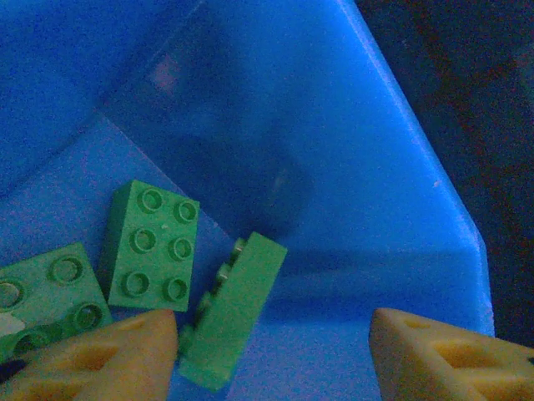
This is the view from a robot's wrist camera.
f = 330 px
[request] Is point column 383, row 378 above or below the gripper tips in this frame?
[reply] below
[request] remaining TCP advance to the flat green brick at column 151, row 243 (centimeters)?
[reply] 3.6 cm
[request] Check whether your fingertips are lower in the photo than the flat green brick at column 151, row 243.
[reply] yes
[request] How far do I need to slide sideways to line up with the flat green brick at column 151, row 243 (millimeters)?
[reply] left 46 mm
